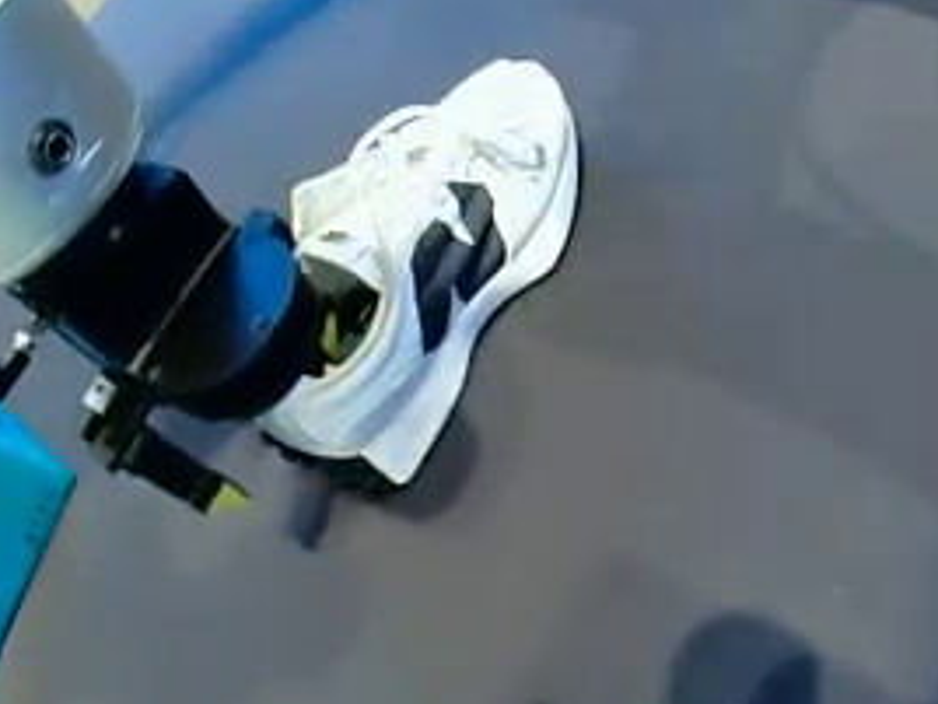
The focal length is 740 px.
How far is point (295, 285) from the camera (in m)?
0.25
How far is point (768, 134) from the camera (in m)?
0.38
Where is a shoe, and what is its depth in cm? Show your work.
Position in the image: (449, 204)
Opposite edges: (302, 183), (494, 312)
Span in the image = sqrt((494 - 302)^2 + (312 - 183)^2) = 231 px
Physical span: about 13.1 cm
Distance from the camera = focal length * physical span / span in the image = 740 * 13.1 / 231 = 42.0 cm
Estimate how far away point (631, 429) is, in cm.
37.3
